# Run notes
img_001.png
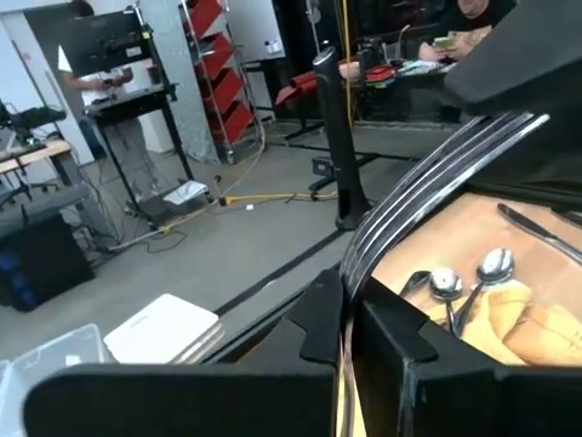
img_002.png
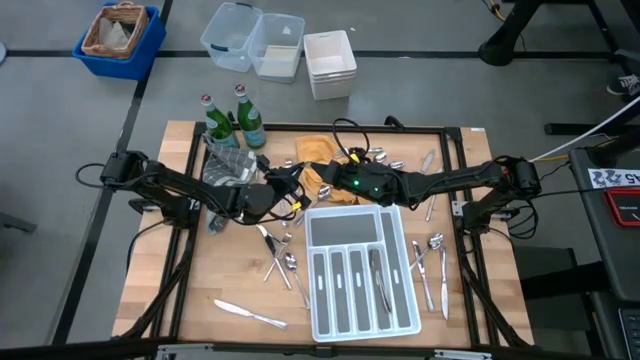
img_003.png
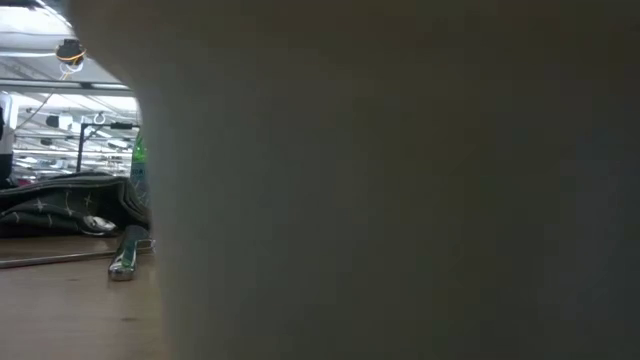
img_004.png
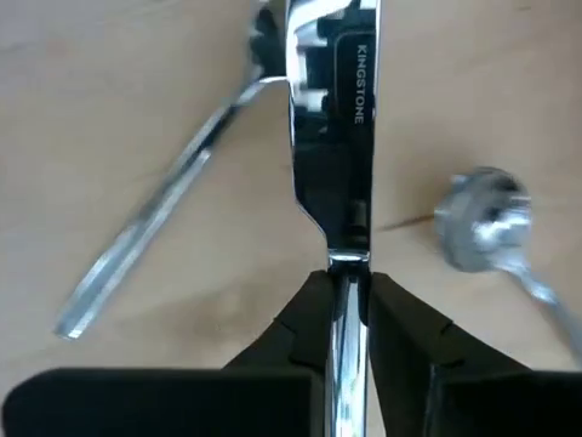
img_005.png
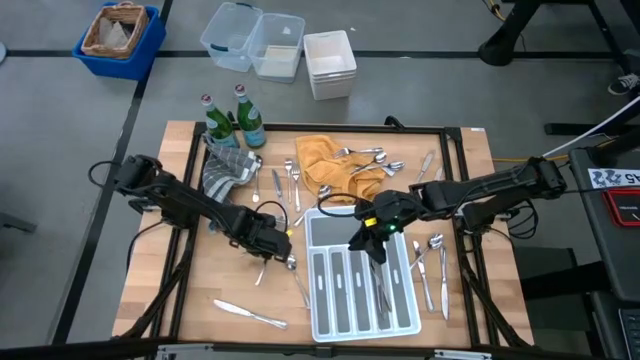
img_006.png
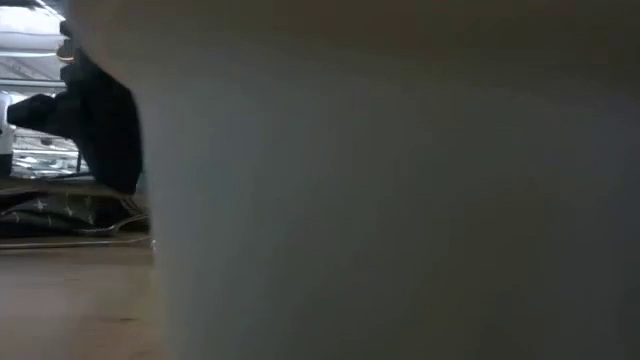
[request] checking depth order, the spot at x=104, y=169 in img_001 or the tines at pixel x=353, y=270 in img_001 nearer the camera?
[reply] The tines at pixel x=353, y=270 in img_001 is closer.
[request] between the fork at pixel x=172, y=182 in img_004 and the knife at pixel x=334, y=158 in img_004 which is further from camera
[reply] The fork is the farther one.
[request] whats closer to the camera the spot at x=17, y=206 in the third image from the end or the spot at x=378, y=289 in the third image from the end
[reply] I'd say the spot at x=378, y=289 in the third image from the end.
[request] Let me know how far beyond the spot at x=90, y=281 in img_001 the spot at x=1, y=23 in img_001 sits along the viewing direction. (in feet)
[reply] 2.1 feet, approximately.
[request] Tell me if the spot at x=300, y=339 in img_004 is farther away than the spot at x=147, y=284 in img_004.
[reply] no
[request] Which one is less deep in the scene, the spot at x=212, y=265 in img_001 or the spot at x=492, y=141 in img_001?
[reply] The spot at x=492, y=141 in img_001 is closer to the camera.
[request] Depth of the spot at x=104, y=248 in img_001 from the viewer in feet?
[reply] Depth: 11.2 feet.
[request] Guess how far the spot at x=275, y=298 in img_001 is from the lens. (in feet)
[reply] About 7.4 feet.
